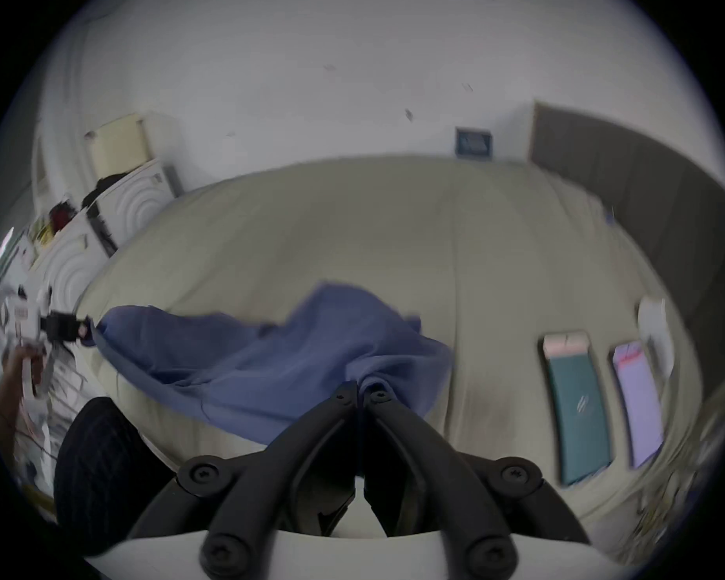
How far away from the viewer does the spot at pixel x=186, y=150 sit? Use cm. 98.2 cm
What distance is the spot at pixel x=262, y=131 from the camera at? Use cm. 91.4 cm
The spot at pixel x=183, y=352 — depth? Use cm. 21.3 cm
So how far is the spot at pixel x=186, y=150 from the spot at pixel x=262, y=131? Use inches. 25.6 in
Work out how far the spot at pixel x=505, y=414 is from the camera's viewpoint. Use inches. 5.8 in
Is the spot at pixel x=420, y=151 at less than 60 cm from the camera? no
